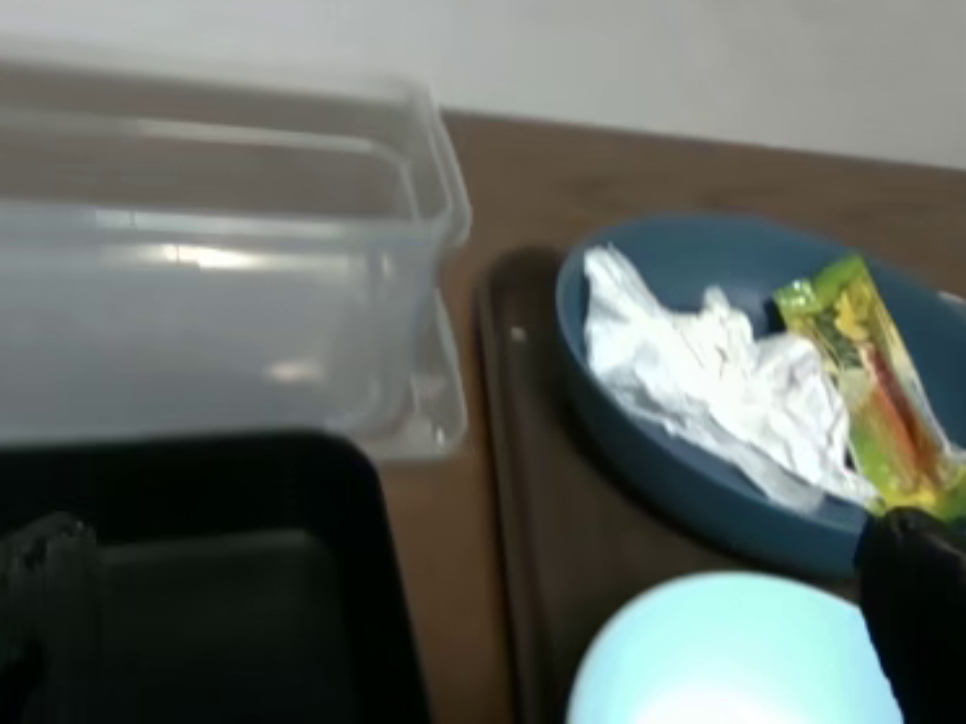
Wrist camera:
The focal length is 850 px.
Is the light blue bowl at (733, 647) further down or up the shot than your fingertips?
down
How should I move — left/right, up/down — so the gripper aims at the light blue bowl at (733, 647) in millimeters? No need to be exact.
right by 76 mm; down by 139 mm
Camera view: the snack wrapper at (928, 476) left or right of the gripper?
right
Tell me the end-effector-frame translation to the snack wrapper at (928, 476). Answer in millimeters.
right by 178 mm; down by 151 mm; forward by 189 mm
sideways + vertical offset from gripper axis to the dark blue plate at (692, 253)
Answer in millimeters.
right by 107 mm; down by 110 mm
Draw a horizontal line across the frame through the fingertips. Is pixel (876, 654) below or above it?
below
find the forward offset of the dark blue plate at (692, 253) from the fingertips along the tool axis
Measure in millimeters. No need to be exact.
307 mm
